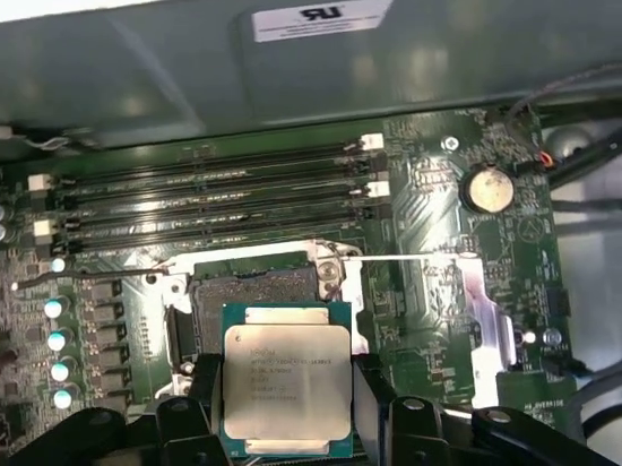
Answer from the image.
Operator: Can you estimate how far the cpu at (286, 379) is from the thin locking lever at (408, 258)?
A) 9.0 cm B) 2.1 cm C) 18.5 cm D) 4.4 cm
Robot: A
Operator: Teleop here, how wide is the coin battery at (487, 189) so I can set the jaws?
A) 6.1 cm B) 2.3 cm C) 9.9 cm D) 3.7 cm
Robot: B
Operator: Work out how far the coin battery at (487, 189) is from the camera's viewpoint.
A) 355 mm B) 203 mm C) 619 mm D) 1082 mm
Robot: B
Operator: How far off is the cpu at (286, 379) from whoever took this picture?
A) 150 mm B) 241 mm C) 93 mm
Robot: A
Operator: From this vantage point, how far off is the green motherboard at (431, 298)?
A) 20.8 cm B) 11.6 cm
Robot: A
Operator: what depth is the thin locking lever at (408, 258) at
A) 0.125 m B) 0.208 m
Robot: B
